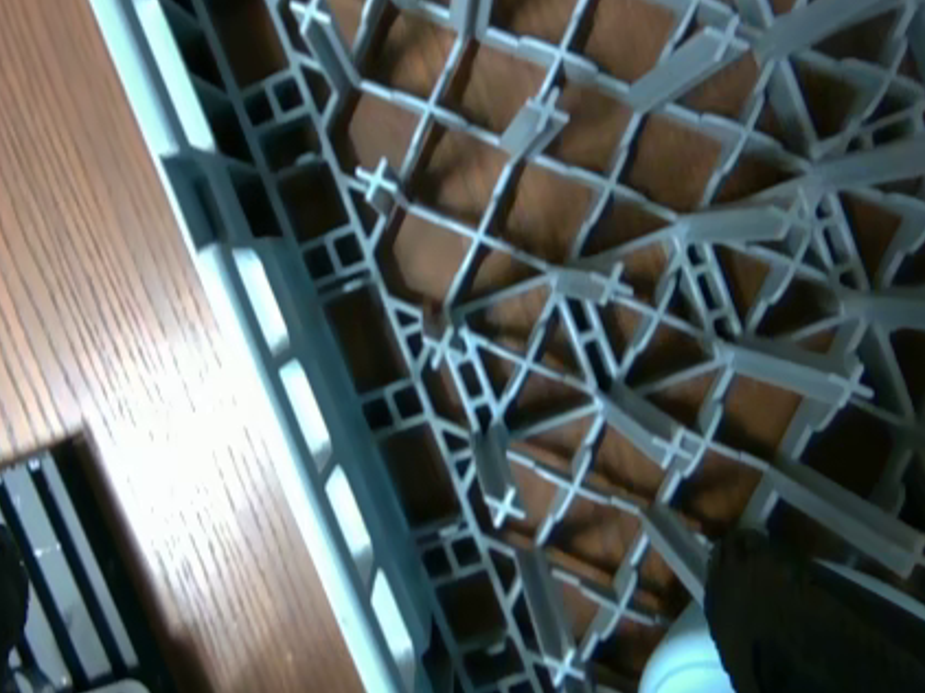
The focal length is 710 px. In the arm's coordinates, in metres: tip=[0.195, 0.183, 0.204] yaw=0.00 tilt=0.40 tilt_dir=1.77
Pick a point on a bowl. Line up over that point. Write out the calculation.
Bowl: pixel (680, 674)
Spot straight below the gripper: (395, 366)
Gap right in the image ~ 0.100 m
Gap up in the image ~ -0.095 m
Image right, in the arm's axes = (cos(yaw), sin(yaw)) = (cos(0.00), sin(0.00)) = (1.000, 0.000)
Image up, in the arm's axes = (-sin(yaw), cos(yaw)) = (0.000, 1.000)
Move = gap right * image right + gap up * image up = 0.100 * (1.000, 0.000) + (-0.095) * (0.000, 1.000) = (0.100, -0.095) m
Target = tip + move = (0.195, 0.183) + (0.100, -0.095) = (0.295, 0.088) m
Distance to move = sqrt(0.100**2 + (-0.095)**2) = 0.138 m
Lined up before the move (within 0.02 m)? 0.138 >= 0.02, so no
